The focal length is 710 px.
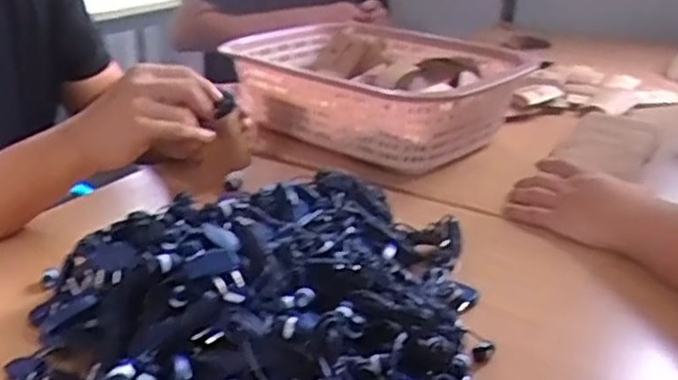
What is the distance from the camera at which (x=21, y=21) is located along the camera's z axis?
91.0cm

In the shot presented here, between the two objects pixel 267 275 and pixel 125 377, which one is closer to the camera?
pixel 125 377

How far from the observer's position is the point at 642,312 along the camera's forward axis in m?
0.58

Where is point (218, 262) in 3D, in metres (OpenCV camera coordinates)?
(-0.083, 0.050, 0.489)

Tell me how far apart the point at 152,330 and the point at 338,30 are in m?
0.67

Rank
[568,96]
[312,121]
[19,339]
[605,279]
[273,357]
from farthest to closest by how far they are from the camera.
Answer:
[568,96]
[312,121]
[605,279]
[19,339]
[273,357]

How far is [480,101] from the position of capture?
0.78 m

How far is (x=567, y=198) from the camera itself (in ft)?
2.24

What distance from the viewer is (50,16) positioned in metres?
0.96

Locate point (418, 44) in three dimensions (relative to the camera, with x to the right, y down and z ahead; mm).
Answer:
(113, -207, 1012)

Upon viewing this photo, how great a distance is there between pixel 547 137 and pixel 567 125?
1.75 inches

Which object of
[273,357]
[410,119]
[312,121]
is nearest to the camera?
[273,357]

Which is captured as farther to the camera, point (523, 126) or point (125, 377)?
point (523, 126)

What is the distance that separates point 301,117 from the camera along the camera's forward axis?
88.9 cm

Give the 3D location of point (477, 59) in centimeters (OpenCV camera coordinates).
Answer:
(18.1, -17.0, 92.6)

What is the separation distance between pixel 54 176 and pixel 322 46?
0.50m

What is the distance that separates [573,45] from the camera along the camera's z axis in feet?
3.53

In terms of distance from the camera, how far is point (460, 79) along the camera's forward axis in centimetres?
87.8

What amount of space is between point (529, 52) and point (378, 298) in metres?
0.83

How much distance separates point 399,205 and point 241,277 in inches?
13.19

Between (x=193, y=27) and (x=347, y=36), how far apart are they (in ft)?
1.85

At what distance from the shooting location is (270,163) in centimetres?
84.5

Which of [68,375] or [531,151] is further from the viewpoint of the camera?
[531,151]
